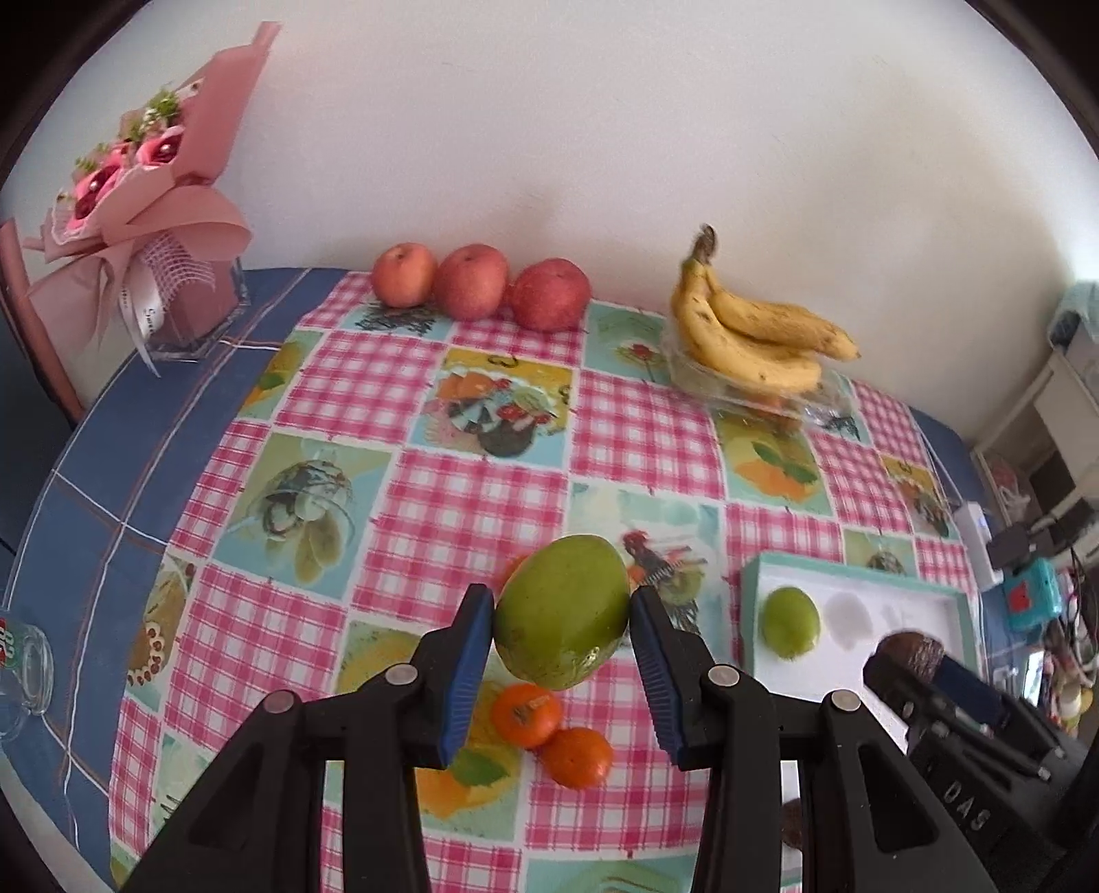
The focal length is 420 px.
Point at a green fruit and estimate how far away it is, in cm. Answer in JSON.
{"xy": [562, 612], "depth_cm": 10.7}
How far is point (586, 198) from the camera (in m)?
0.356
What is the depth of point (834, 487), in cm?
33.3
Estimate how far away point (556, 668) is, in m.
0.105
